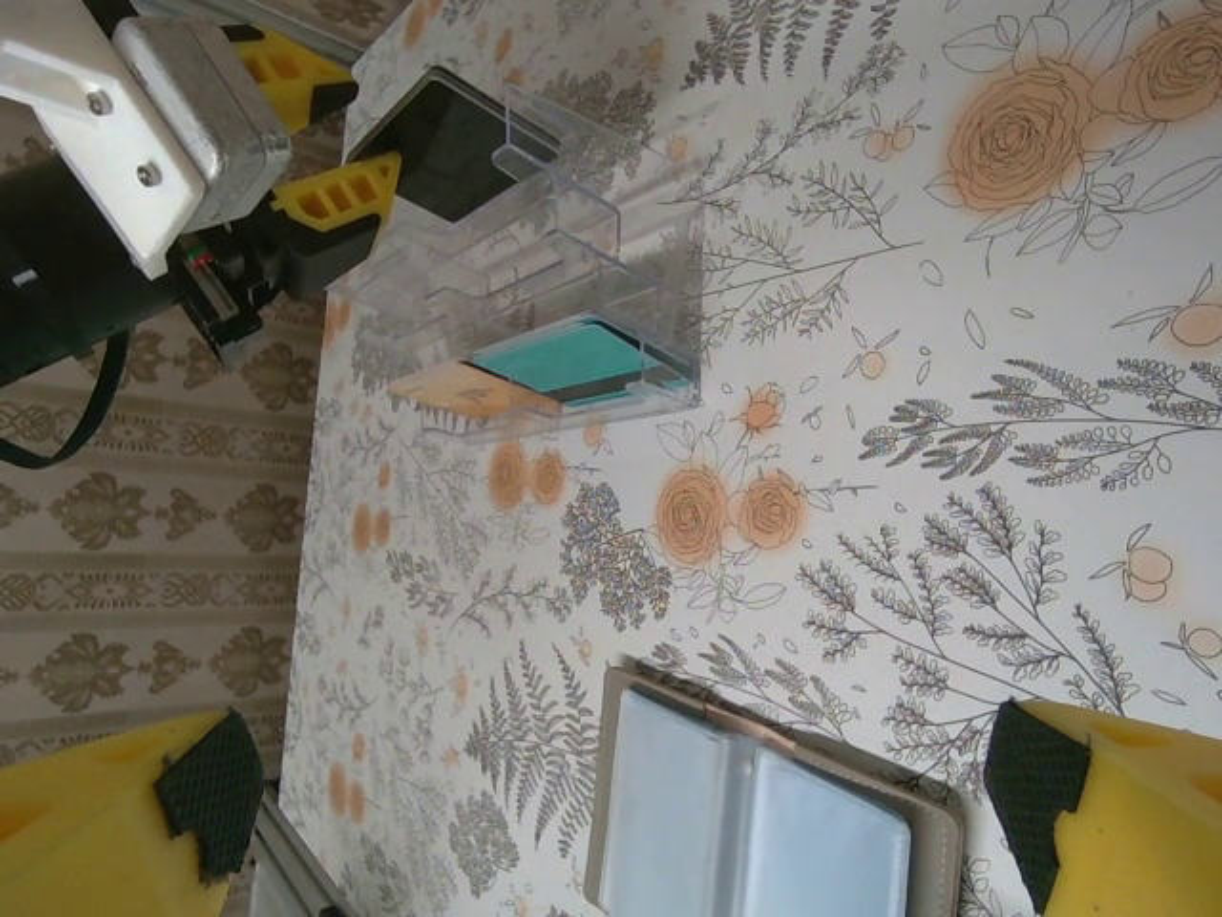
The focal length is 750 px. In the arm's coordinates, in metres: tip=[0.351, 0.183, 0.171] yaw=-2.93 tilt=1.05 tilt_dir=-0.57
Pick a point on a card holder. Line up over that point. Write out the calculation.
Card holder: pixel (764, 831)
Where the gripper would land: (1094, 672)
Gap right in the image ≈ -0.107 m
Gap up in the image ≈ -0.056 m
Image right, in the arm's axes = (cos(yaw), sin(yaw)) = (cos(-2.93), sin(-2.93)) = (-0.978, -0.210)
Image up, in the arm's axes = (-sin(yaw), cos(yaw)) = (0.210, -0.978)
Move = gap right · image right + gap up · image up = -0.107 · (-0.978, -0.210) + (-0.056) · (0.210, -0.978) = (0.093, 0.077) m
New position = tip + move = (0.351, 0.183) + (0.093, 0.077) = (0.444, 0.260) m
Distance to move = √(0.093² + 0.077²) = 0.121 m
Lined up before moving (within 0.02 m)? 0.121 ≥ 0.02, so no
